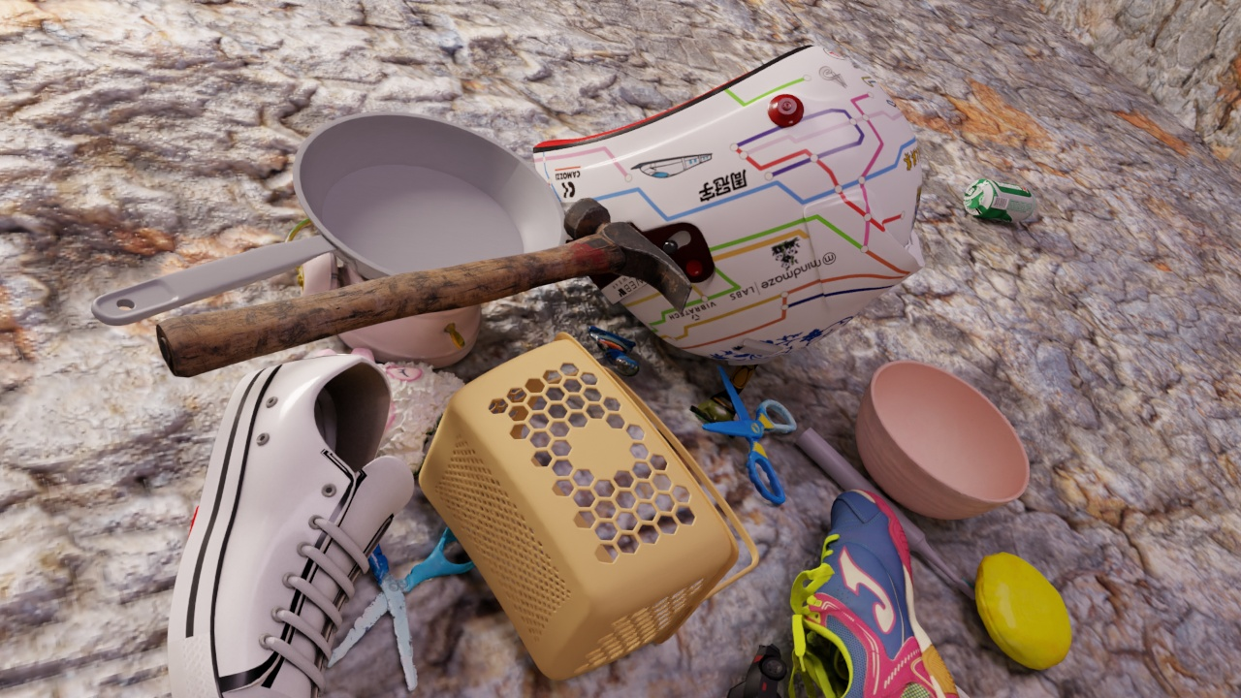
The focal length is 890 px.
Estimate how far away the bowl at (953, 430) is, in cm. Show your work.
Edges: (855, 442), (1021, 442)
Actual span: about 14.4 cm
Span in the image = 1021 - 855 = 166 px
Distance from the camera = focal length * actual span / span in the image = 890 * 14.4 / 166 = 77.2 cm
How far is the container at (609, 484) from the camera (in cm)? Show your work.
Edges: (488, 370), (668, 638)
Actual span: about 20.5 cm
Span in the image = sqrt((668 - 488)^2 + (638 - 370)^2) = 323 px
Distance from the camera = focal length * actual span / span in the image = 890 * 20.5 / 323 = 56.5 cm
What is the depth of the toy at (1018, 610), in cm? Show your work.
Edges: (978, 567), (1066, 656)
Actual span: about 9.9 cm
Span in the image = sqrt((1066 - 978)^2 + (656 - 567)^2) = 125 px
Distance from the camera = focal length * actual span / span in the image = 890 * 9.9 / 125 = 70.5 cm
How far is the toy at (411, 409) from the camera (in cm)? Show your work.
Edges: (414, 363), (414, 471)
Actual span: about 7.4 cm
Span in the image = 471 - 363 = 108 px
Distance from the camera = focal length * actual span / span in the image = 890 * 7.4 / 108 = 61.0 cm
